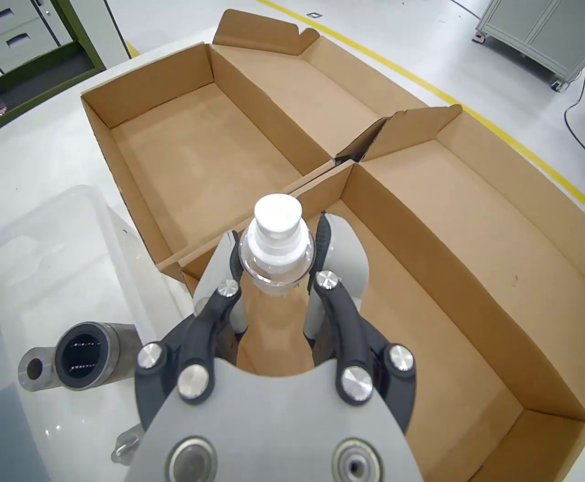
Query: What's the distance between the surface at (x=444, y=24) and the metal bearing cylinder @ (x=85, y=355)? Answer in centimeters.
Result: 365.1 centimetres
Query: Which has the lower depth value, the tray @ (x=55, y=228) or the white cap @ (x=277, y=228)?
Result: The white cap
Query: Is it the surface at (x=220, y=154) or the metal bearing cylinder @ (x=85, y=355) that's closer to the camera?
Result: The metal bearing cylinder @ (x=85, y=355)
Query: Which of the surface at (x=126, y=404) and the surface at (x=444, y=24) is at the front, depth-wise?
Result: The surface at (x=126, y=404)
